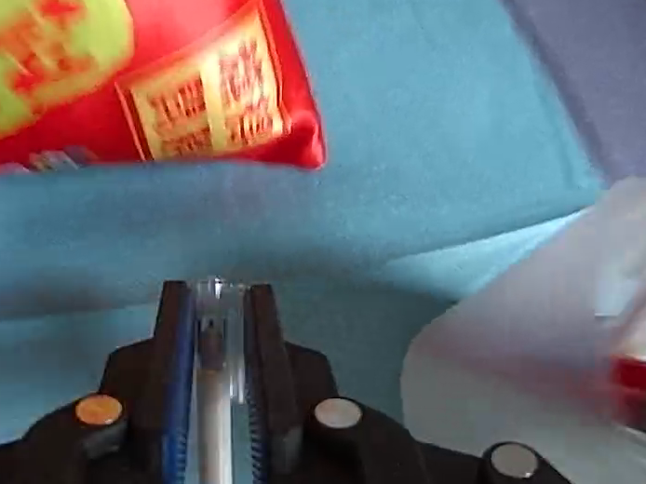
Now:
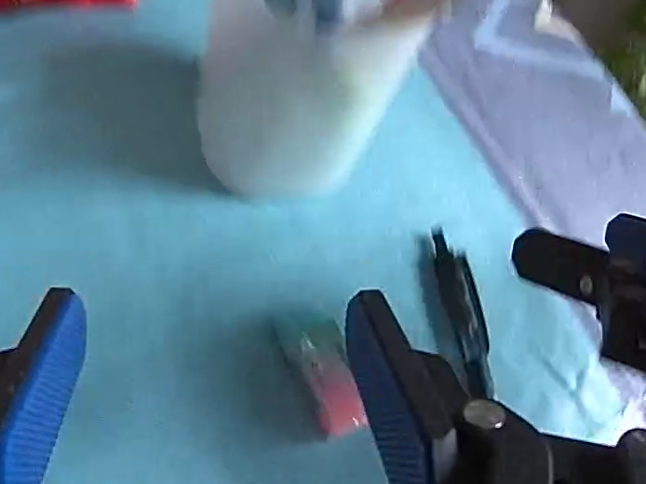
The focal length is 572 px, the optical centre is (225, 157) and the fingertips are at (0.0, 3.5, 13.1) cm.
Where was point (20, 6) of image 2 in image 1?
[152, 165]
